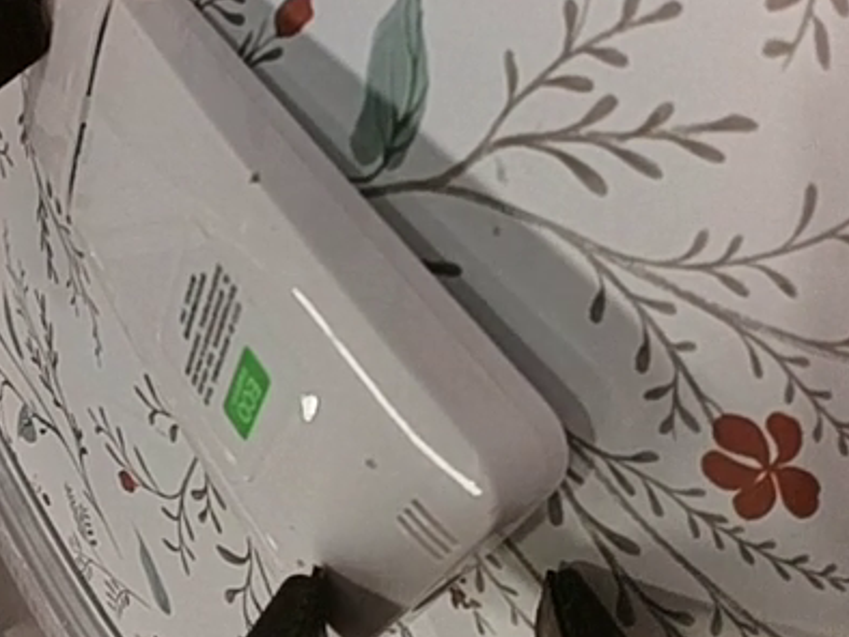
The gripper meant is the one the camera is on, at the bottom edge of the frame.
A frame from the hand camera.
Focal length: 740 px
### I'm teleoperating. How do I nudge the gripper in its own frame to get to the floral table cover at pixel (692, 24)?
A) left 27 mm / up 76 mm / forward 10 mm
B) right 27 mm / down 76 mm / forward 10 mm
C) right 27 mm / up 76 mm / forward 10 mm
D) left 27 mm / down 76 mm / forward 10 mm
C) right 27 mm / up 76 mm / forward 10 mm

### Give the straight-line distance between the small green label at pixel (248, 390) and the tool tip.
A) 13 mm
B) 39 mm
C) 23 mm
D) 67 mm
B) 39 mm

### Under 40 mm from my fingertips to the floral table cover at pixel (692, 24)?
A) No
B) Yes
A) No

